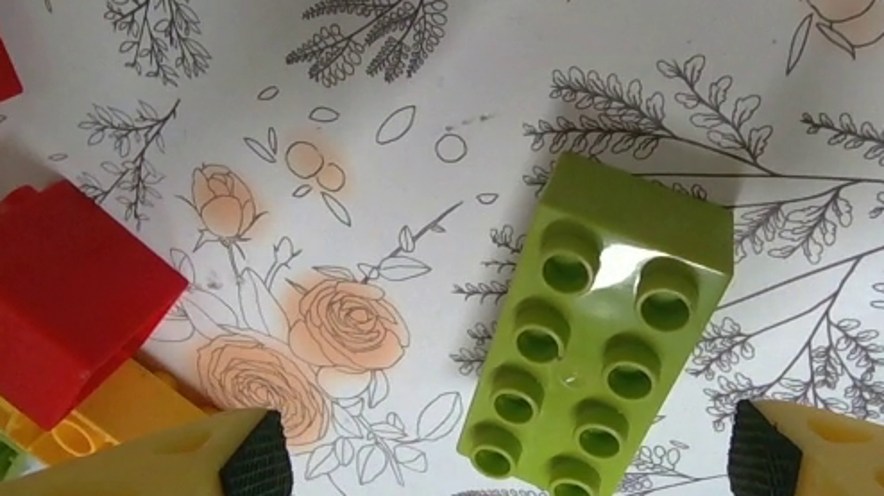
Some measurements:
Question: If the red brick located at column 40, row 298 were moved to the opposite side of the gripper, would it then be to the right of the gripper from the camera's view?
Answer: Yes.

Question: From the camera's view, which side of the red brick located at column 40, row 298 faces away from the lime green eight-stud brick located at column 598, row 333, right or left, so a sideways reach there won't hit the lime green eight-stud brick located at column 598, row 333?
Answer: Left.

